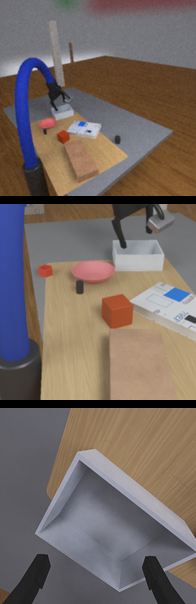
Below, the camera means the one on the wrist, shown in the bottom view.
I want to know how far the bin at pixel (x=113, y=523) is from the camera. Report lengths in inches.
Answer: 6.8in
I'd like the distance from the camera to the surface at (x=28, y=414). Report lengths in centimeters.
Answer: 14.0cm
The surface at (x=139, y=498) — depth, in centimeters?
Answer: 10.3cm
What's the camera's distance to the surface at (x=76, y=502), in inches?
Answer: 6.8in
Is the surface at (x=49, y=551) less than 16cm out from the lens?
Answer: no
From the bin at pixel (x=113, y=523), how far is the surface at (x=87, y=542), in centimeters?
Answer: 5.2cm
